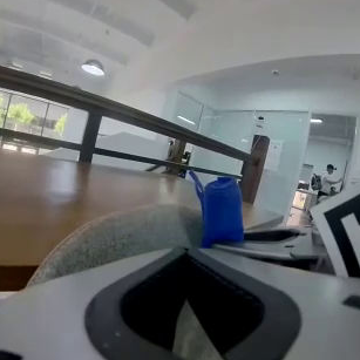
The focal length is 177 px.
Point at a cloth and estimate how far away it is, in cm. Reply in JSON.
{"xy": [221, 210], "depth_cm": 18.5}
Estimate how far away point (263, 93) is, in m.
3.769
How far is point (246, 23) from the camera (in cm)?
205.5
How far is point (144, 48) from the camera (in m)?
4.303
